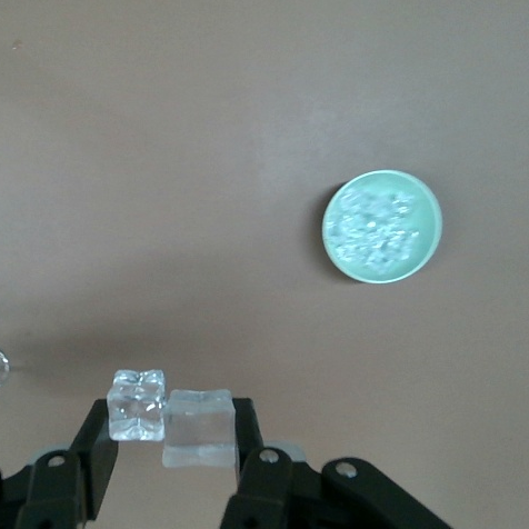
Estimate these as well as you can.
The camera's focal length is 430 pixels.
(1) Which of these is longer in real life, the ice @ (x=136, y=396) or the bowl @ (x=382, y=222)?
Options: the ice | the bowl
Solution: the bowl
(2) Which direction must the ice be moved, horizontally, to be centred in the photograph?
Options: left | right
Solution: right
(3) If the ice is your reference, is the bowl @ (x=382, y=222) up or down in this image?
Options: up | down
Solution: up
